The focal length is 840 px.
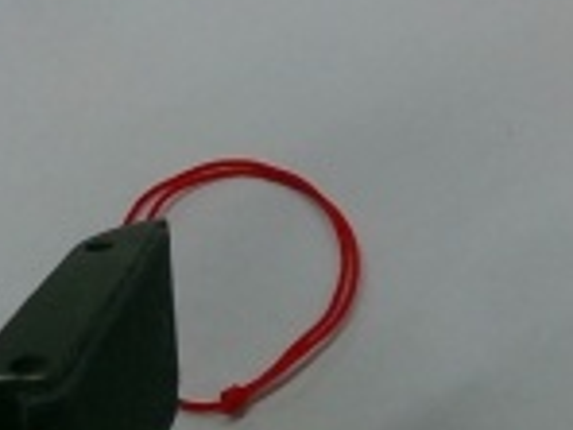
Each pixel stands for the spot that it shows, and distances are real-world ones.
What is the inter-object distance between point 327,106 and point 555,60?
0.173ft

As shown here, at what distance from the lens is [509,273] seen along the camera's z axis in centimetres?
16.1

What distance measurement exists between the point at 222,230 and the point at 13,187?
0.164ft

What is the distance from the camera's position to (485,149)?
17.6cm

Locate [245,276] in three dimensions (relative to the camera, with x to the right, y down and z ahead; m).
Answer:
(-0.008, 0.012, 0.169)

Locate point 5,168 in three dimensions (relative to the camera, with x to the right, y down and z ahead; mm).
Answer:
(-62, -10, 194)

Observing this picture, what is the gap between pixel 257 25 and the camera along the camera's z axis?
0.674 feet

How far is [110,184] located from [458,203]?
7.5cm

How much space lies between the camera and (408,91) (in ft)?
0.61

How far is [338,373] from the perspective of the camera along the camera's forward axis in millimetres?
155

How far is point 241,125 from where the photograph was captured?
0.623ft

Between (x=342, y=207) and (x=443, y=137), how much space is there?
0.03m

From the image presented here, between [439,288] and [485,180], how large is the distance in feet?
0.09

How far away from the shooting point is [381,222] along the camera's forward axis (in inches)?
6.73

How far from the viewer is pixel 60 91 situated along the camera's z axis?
20.3 cm

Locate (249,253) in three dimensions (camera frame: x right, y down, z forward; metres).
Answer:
(-0.007, 0.008, 0.172)

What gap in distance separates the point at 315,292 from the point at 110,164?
0.188 feet

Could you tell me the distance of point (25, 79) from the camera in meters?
0.21
